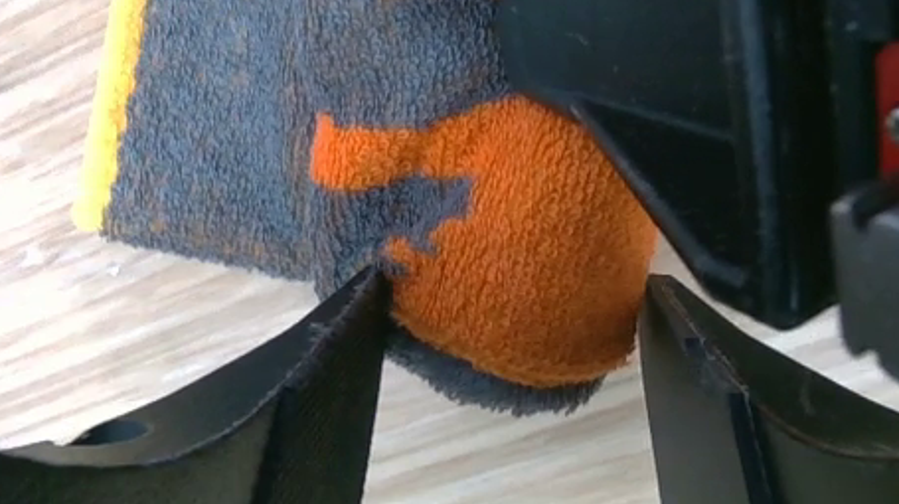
On which side, left or right, of the fingers is the towel located at (309,117)?
left
